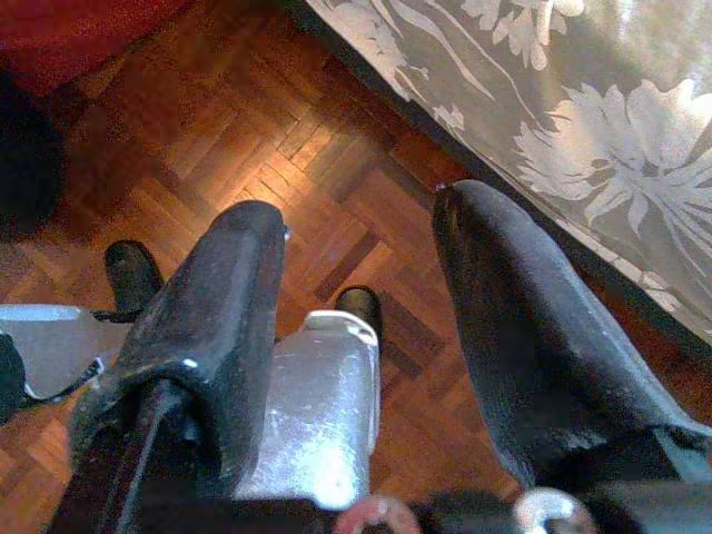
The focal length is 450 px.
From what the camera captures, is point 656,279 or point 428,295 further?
point 428,295

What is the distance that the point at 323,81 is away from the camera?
64.4cm

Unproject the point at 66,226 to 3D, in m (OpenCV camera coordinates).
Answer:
(-0.428, -0.056, 0.666)

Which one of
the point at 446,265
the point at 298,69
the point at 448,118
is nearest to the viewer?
the point at 446,265

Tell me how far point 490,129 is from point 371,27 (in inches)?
5.32

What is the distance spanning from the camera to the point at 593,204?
377 millimetres

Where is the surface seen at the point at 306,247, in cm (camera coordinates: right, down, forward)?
(-6.7, -2.3, 65.7)

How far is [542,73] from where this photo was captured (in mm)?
287

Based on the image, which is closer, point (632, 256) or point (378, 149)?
point (632, 256)

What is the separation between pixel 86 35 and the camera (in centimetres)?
58.9

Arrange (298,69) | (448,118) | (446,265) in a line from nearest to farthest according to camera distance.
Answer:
(446,265), (448,118), (298,69)

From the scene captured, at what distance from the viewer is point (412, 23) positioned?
13.26 inches

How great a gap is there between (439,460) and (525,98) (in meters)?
0.545

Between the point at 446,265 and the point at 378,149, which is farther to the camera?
the point at 378,149

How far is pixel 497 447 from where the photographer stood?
72 mm

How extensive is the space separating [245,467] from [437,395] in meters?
0.636

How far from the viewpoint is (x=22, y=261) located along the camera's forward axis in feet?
2.200

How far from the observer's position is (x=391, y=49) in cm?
39.1

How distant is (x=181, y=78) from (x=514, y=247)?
697 millimetres

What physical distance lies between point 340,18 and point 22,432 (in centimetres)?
74.7

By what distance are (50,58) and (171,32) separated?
16.2 centimetres

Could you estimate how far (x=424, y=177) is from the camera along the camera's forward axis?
0.645 m

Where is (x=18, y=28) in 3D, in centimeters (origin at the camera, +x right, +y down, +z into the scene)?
(-39.0, -27.6, 52.2)
